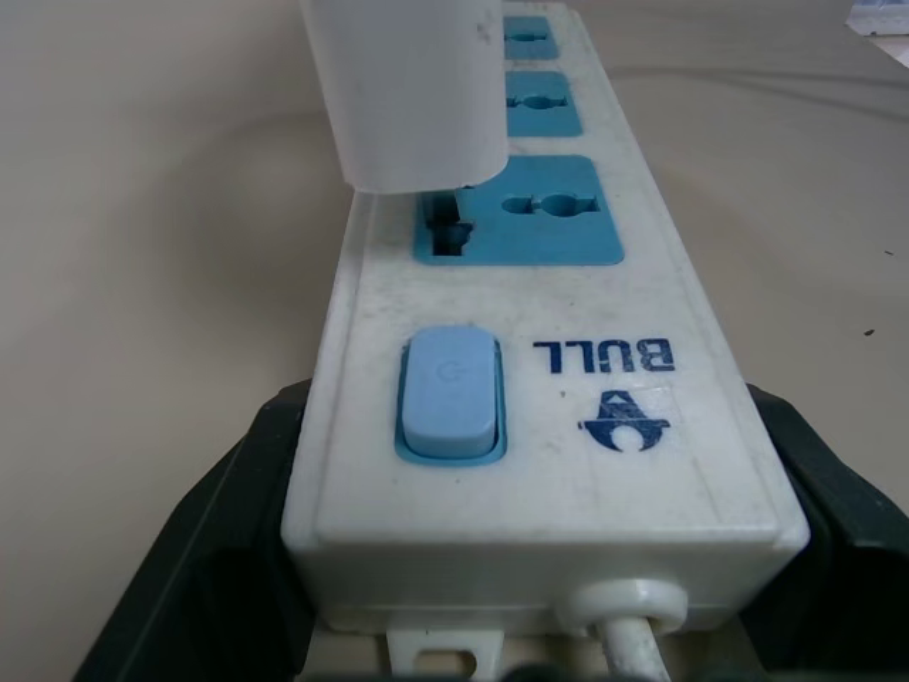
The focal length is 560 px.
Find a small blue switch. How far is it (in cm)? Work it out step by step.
Pixel: (449, 372)
Opposite edges: (404, 392), (496, 392)
Size in pixels = 496 - 404 = 92 px
True size ~ 1.1 cm
Distance from the camera = focal length * true size / size in pixels = 560 * 1.1 / 92 = 6.7 cm
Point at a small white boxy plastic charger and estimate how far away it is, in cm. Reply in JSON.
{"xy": [534, 455], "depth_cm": 6.4}
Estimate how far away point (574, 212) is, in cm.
9.7
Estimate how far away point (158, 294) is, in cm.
13.1
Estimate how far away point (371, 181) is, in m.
0.075
